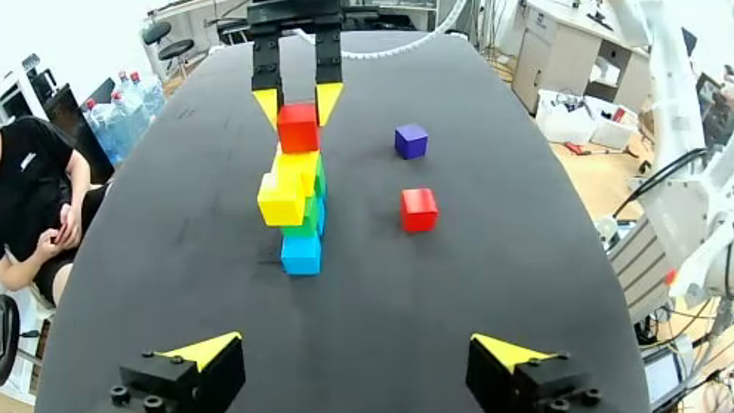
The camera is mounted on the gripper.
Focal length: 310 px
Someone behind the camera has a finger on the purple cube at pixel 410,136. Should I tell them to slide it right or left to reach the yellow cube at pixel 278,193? Left
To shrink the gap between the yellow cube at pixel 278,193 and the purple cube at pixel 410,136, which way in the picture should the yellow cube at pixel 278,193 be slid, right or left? Right
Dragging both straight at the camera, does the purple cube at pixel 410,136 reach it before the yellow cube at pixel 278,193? No
